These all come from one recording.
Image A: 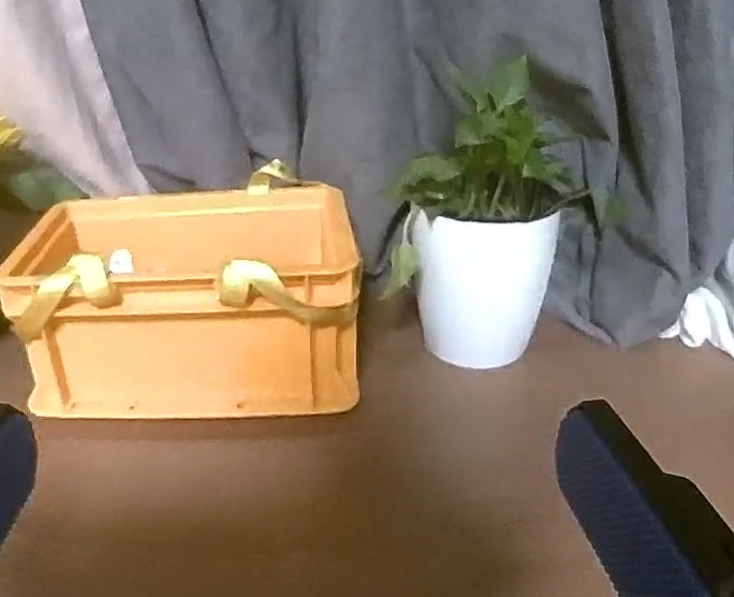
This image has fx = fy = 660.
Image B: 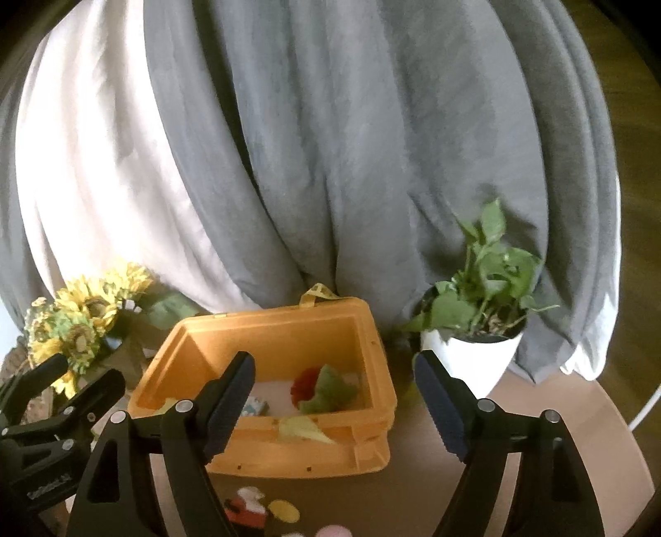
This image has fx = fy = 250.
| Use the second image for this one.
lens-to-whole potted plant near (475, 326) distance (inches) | 9.9 |
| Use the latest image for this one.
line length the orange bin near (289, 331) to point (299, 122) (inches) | 11.2 |
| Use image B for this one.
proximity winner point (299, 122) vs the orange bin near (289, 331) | point (299, 122) |
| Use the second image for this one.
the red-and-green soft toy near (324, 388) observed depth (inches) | 11.6 |
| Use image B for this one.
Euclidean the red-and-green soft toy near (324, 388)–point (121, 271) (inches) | 13.1 |
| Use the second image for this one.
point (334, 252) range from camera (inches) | 15.0 |
